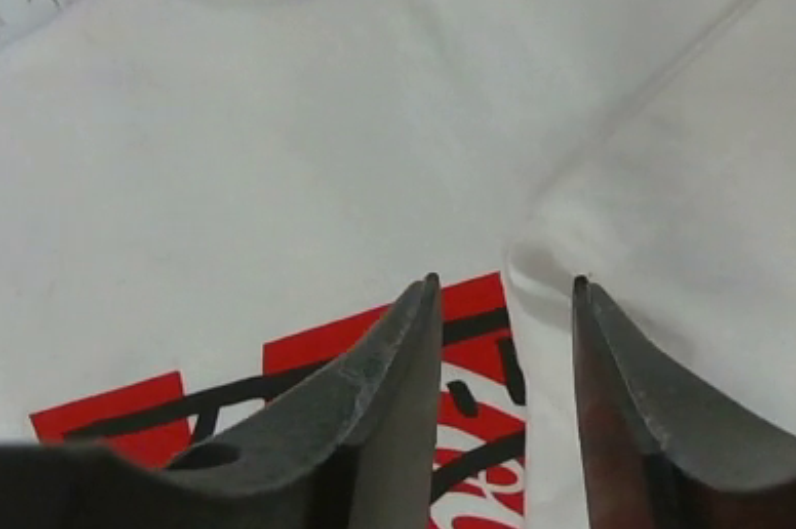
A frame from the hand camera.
Q1. How far apart are the jaw tips and the white cloth at pixel <243, 142>, in inches? No need to be exact.
A1. Distance is 5 in.

